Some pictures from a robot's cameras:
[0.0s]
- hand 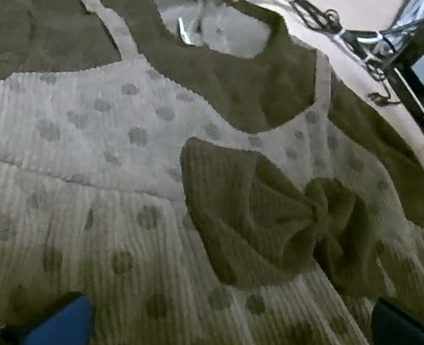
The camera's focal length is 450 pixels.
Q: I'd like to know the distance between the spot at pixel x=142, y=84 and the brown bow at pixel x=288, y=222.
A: That's roughly 0.104 metres.
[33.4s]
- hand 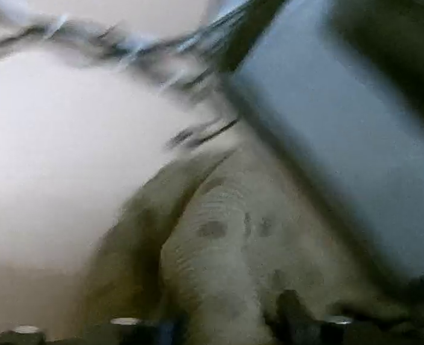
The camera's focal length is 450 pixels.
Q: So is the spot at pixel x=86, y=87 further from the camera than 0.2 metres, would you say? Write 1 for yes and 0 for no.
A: 1
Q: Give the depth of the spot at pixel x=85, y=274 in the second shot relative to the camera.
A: Roughly 0.224 metres from the viewpoint.
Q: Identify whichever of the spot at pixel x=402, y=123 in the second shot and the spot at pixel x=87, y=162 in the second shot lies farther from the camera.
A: The spot at pixel x=402, y=123 in the second shot is further.
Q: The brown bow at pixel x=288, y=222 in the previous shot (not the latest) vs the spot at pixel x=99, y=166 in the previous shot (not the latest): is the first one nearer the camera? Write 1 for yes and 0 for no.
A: 0
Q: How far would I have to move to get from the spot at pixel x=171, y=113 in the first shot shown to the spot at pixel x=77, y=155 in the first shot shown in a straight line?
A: About 0.066 metres.
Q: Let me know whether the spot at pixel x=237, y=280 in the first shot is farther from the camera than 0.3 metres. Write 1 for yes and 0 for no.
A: 0
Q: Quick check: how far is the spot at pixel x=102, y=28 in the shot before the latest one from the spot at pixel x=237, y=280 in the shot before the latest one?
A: The distance is about 0.158 metres.
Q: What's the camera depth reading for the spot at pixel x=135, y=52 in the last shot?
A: Looks like 0.412 metres.
